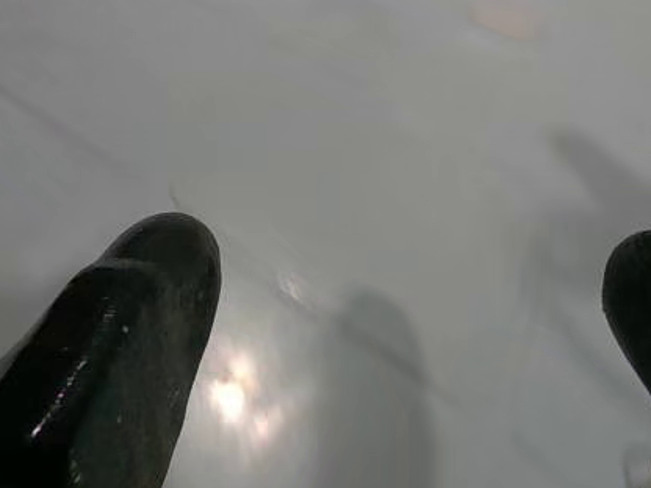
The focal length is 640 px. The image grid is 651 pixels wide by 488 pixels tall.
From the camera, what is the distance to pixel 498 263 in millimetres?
192

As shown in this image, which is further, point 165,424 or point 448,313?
point 448,313

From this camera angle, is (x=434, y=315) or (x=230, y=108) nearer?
(x=434, y=315)

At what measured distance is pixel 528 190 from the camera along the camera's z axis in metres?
0.226

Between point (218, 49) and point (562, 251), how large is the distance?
0.501ft

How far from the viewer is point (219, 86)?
0.231 metres

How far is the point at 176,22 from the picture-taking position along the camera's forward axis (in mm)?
260

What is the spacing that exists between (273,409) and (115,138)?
0.102 meters

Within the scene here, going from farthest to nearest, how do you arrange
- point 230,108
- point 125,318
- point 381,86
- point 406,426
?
point 381,86, point 230,108, point 406,426, point 125,318

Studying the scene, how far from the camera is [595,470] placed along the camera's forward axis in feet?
0.481

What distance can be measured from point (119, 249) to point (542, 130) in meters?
0.219

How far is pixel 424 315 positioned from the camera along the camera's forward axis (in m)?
0.170

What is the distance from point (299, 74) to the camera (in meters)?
0.252

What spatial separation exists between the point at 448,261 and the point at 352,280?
0.033 m

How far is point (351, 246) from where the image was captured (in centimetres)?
18.3

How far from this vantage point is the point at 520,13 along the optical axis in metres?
0.373

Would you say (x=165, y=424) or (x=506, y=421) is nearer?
(x=165, y=424)

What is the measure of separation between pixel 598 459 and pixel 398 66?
18.6 centimetres

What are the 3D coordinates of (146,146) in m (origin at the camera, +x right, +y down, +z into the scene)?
(-0.054, -0.030, 0.196)

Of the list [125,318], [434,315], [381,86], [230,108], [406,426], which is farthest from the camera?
[381,86]

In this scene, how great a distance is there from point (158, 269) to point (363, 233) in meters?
0.112

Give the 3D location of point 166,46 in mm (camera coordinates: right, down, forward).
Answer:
(-61, -76, 243)

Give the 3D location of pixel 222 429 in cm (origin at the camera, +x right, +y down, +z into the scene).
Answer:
(-2.1, 3.8, 13.4)
